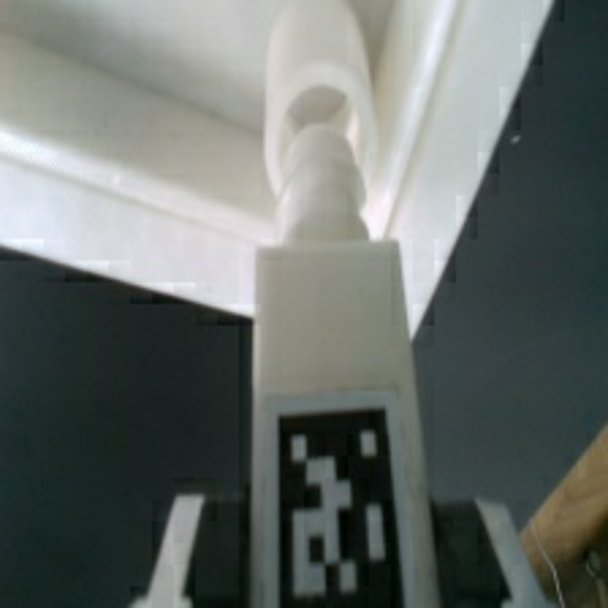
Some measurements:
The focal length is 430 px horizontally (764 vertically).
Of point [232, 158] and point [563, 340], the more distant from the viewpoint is point [563, 340].
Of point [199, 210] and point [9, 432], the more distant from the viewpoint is point [9, 432].
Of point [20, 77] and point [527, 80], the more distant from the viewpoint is point [527, 80].
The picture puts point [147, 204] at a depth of 13.5 cm.
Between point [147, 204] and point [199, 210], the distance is 1.6 cm.
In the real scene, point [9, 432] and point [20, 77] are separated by 14.5 cm, point to point.
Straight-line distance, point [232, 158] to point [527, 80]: 10.5 cm.
